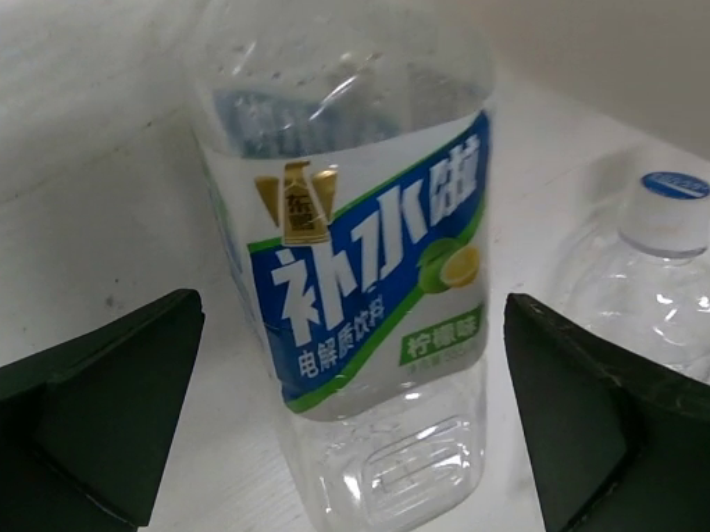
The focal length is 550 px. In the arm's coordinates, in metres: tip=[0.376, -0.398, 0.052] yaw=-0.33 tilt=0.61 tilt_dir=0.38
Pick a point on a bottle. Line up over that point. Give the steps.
Bottle: pixel (343, 85)
Going straight down, the gripper lands at: (349, 304)
Error right in the picture ≈ -0.008 m
Error up in the picture ≈ 0.064 m
Picture right, in the arm's axes = (cos(yaw), sin(yaw)) = (cos(-0.33), sin(-0.33)) = (0.946, -0.324)
Picture up, in the arm's axes = (-sin(yaw), cos(yaw)) = (0.324, 0.946)
Move = error right × picture right + error up × picture up = -0.008 × (0.946, -0.324) + 0.064 × (0.324, 0.946) = (0.013, 0.063) m
Goal = tip + move = (0.376, -0.398) + (0.013, 0.063) = (0.389, -0.335) m
Length of the move = √(0.013² + 0.063²) = 0.064 m
Already lined up (within 0.02 m)? 0.064 ≥ 0.02, so no
